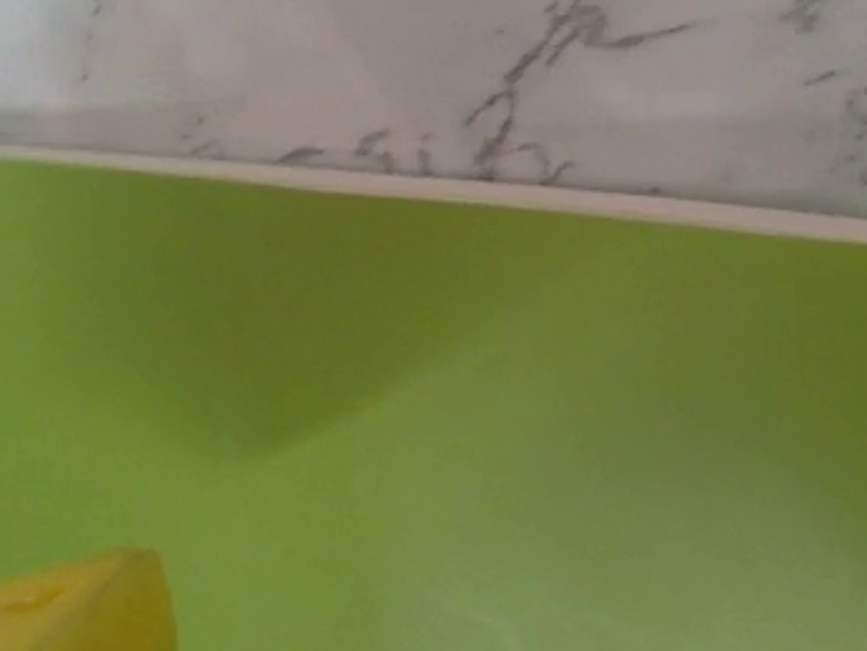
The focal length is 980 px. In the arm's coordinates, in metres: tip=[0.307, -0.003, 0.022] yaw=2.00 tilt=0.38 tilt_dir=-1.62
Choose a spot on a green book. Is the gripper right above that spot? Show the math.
Green book: pixel (464, 416)
Spot straight below the gripper: (552, 543)
Error right in the image ≈ -0.009 m
Error up in the image ≈ 0.013 m
Image right, in the arm's axes = (cos(yaw), sin(yaw)) = (cos(2.00), sin(2.00)) = (-0.416, 0.909)
Image up, in the arm's axes = (-sin(yaw), cos(yaw)) = (-0.909, -0.416)
Move = error right × image right + error up × image up = -0.009 × (-0.416, 0.909) + 0.013 × (-0.909, -0.416) = (-0.008, -0.014) m
New position = tip + move = (0.307, -0.003) + (-0.008, -0.014) = (0.299, -0.017) m
Distance to move = √((-0.008)² + (-0.014)²) = 0.016 m
Lined up (within 0.02 m)? 0.016 < 0.02, so yes
